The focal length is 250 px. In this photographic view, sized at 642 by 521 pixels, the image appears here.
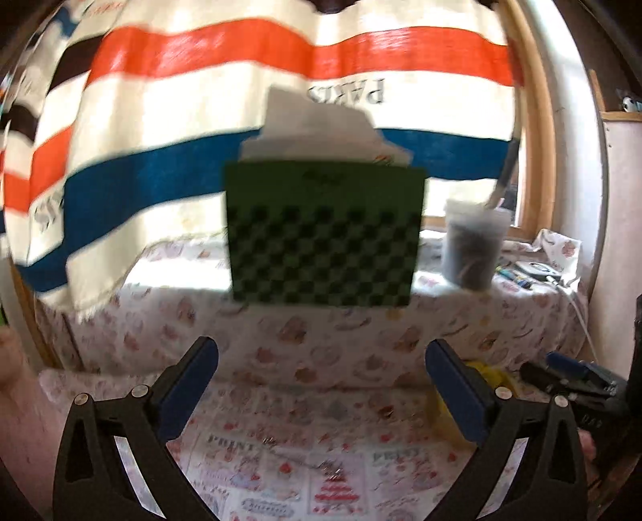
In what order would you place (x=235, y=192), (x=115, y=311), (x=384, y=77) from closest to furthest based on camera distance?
(x=235, y=192)
(x=384, y=77)
(x=115, y=311)

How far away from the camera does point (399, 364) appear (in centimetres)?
27.9

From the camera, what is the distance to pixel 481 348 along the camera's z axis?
0.274m

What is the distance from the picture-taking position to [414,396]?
0.903 ft

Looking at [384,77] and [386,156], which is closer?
[386,156]

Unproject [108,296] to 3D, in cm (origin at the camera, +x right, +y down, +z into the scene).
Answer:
(-18.0, 2.5, 15.2)

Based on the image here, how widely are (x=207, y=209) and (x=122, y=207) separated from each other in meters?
0.091

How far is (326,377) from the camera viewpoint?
0.946 ft

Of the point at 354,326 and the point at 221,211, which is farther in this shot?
the point at 354,326

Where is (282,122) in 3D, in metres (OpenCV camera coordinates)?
(-0.037, -0.144, 0.213)

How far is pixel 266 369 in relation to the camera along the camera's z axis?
28.2 centimetres

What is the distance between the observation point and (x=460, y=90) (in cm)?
19.3

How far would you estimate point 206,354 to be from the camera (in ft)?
0.300

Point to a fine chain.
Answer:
(321, 465)

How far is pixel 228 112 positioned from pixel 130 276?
24.6cm

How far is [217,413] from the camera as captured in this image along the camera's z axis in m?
0.237

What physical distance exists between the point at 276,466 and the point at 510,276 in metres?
0.390

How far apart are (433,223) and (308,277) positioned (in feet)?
0.886
